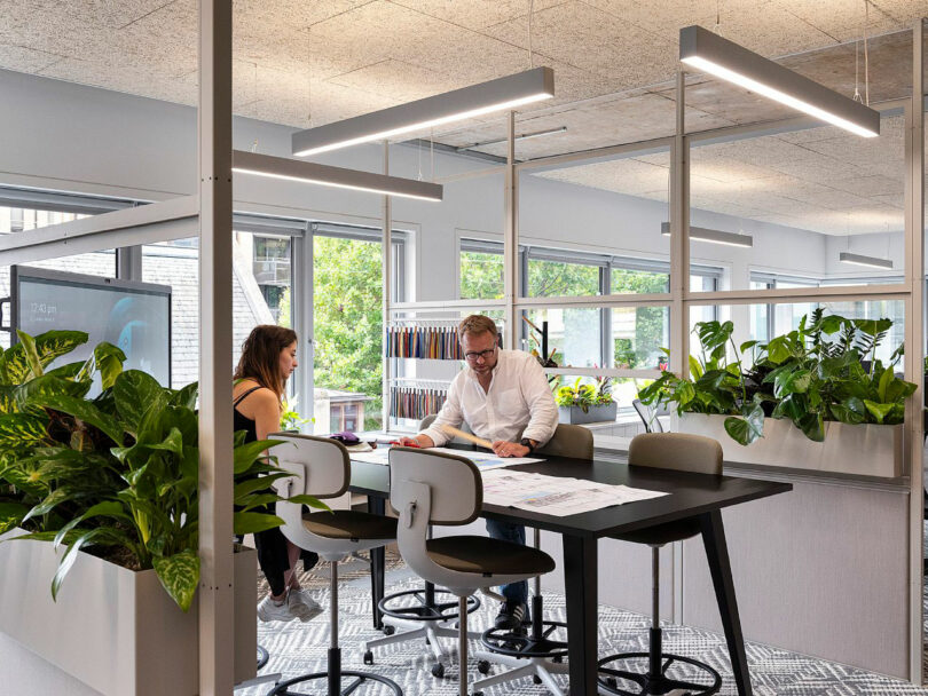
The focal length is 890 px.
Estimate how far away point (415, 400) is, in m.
5.555
